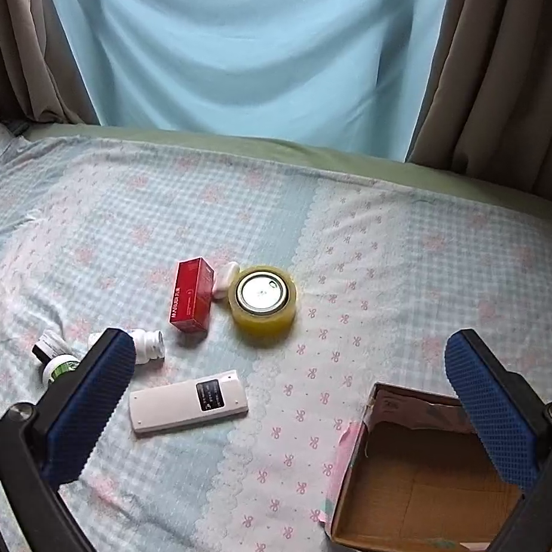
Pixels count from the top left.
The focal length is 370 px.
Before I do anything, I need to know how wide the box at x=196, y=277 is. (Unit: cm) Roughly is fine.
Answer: 5 cm.
